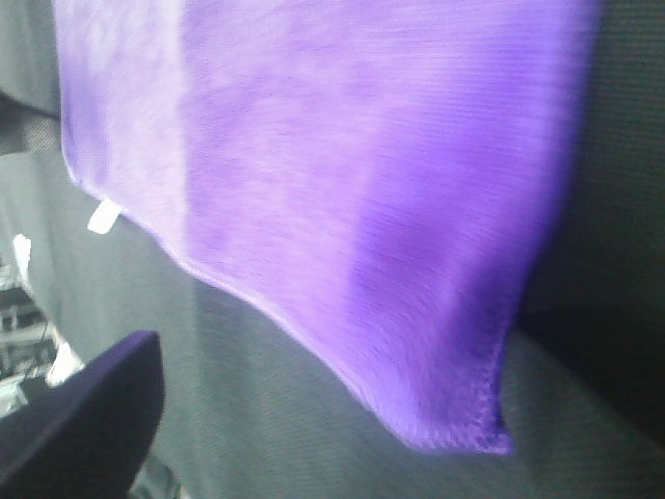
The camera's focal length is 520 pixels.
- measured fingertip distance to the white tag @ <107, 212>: 8.1 in
